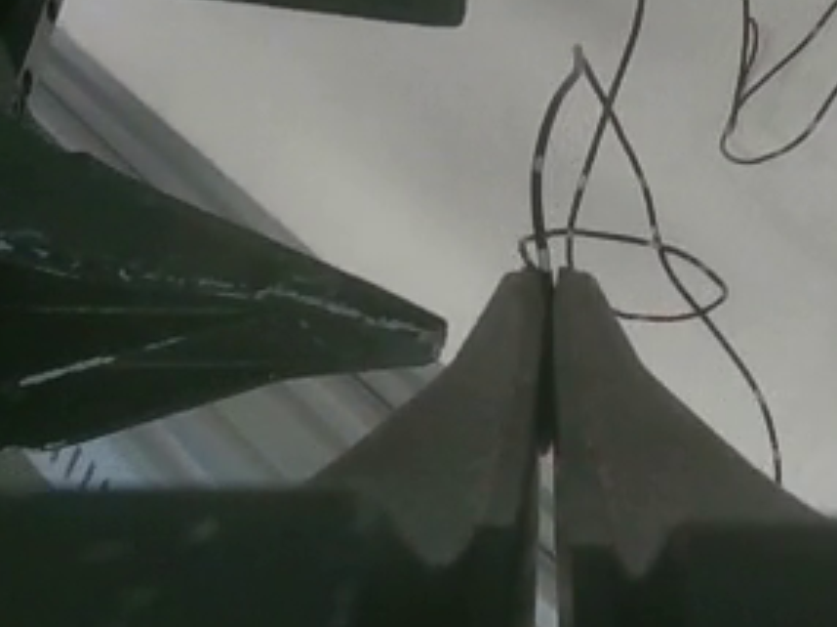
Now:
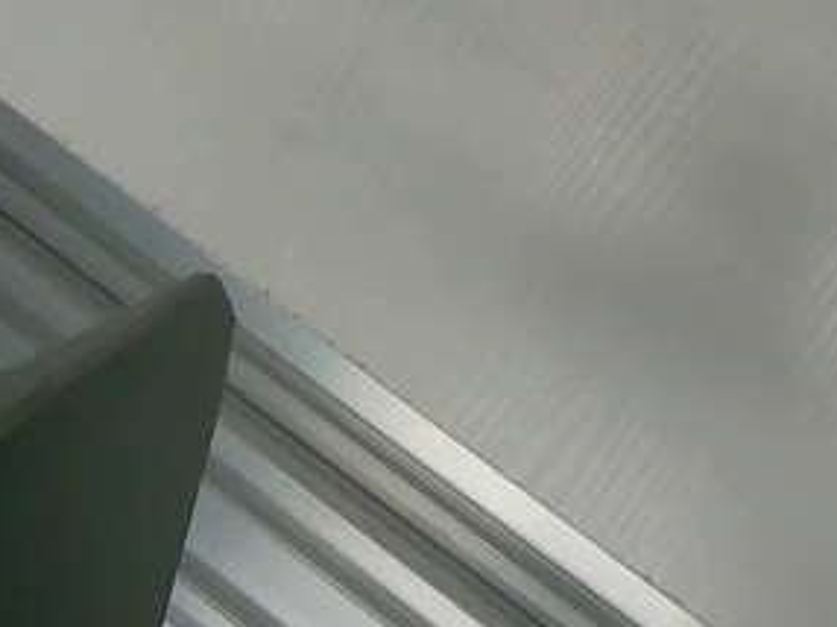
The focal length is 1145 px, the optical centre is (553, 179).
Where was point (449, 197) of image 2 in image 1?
[715, 375]
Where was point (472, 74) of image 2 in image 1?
[733, 256]
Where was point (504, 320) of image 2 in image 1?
hidden
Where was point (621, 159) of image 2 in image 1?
out of view
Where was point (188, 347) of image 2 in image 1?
on the gripper
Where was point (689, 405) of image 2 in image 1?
out of view
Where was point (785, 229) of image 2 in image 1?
out of view
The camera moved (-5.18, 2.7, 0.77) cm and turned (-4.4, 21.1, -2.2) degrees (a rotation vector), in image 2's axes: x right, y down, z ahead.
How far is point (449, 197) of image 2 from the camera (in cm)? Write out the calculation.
In image 1: (715, 375)
Lens distortion: small
Without the rotation = (715, 375) rotated by (4.4, -21.1, 2.2) degrees = (282, 285)
Shift in x = 282 - 449 = -167 px
Pixels from centre = 282 - 553 = -271 px
Depth = (focal length * move right - pixels from centre * move ahead) / shift = (1145 * (-5.18) - (-271) * 0.77) / (-167) = (-5931.1 - (-208.67)) / (-167) = -5722.43 / (-167) = 34.3 cm
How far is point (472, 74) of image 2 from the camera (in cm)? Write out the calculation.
In image 1: (733, 256)
Lens distortion: small
Without the rotation = (733, 256) rotated by (4.4, -21.1, 2.2) degrees = (305, 166)
Shift in x = 305 - 472 = -167 px
Pixels from centre = 305 - 553 = -248 px
Depth = (focal length * move right - pixels from centre * move ahead) / shift = (1145 * (-5.18) - (-248) * 0.77) / (-167) = (-5931.1 - (-190.96)) / (-167) = -5740.14 / (-167) = 34.4 cm
